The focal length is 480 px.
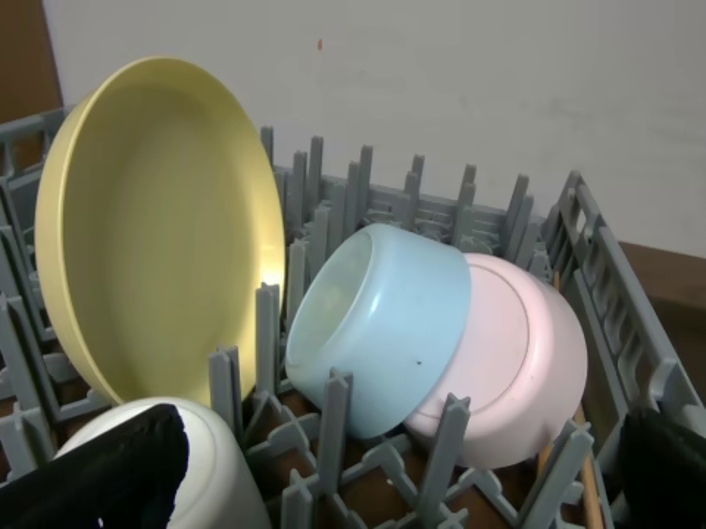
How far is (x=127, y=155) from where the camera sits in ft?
0.731

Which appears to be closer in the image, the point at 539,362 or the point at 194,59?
the point at 539,362

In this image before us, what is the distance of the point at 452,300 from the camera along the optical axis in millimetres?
224

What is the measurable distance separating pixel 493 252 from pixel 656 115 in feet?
0.807

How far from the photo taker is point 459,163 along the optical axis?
0.580 m

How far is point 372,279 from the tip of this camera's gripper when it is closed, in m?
0.131

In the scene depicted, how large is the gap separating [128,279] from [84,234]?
1.56 inches

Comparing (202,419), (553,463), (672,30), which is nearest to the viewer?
(202,419)

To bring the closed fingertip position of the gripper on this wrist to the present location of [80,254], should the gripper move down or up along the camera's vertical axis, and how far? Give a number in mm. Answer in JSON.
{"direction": "up", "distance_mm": 37}

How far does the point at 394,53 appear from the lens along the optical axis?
0.542 meters

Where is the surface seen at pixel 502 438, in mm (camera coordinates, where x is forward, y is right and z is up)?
(221, 71, -83)

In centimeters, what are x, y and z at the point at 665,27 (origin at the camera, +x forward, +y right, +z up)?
(46.2, 32.3, 24.6)

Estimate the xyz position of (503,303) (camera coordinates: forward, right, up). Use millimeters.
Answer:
(230, 75, -19)

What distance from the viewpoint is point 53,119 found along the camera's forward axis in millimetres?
443

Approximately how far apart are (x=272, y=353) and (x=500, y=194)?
40.7 centimetres

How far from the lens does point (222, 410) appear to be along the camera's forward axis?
0.229 metres

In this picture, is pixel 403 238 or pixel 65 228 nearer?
pixel 65 228

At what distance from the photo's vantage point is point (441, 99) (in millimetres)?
551

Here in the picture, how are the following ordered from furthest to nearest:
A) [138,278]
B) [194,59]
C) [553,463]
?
[194,59] > [138,278] > [553,463]

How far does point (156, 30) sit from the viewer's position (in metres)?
0.599

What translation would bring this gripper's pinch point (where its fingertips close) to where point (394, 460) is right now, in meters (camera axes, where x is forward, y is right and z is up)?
(0.163, 0.015, -0.073)

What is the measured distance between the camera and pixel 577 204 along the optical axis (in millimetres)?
436

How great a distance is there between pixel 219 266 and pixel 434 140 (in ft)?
1.193

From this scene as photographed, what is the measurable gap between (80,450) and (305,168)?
0.433 metres

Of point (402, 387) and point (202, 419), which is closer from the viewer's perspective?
point (202, 419)

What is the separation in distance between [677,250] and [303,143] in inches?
19.32

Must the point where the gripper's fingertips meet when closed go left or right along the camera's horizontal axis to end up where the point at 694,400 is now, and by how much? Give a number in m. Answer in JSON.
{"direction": "right", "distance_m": 0.148}
